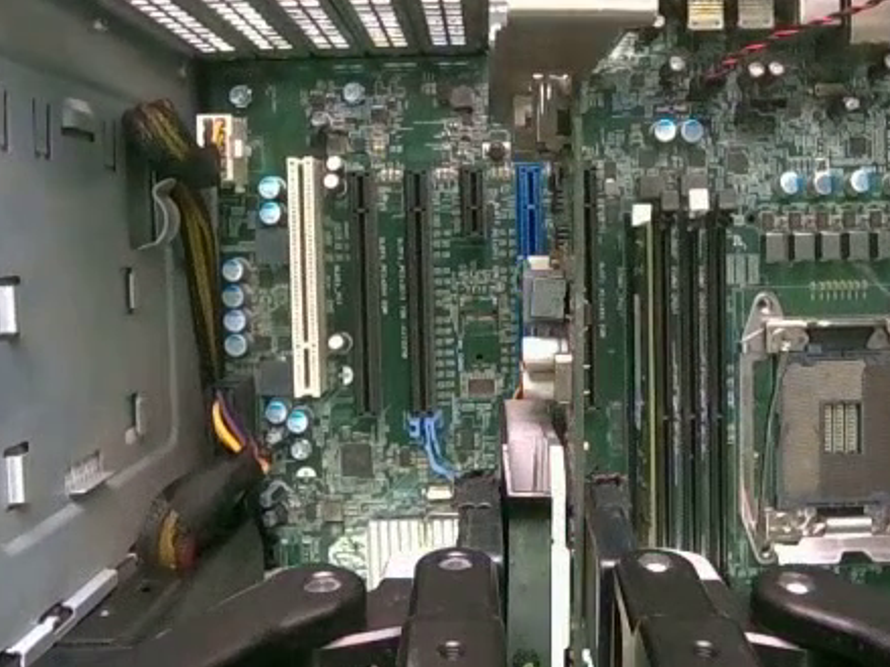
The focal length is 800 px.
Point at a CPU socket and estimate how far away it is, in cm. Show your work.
Location: (838, 392)
Edges: (840, 317), (840, 560)
Size in the image = 560 - 317 = 243 px
True size ≈ 9.0 cm
Distance from the camera = focal length · true size / size in the image = 800 · 9.0 / 243 = 29.6 cm
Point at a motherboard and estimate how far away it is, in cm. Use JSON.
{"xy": [734, 260], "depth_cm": 30.2}
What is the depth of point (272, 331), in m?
0.301
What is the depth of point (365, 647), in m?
0.096
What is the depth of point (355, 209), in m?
0.291
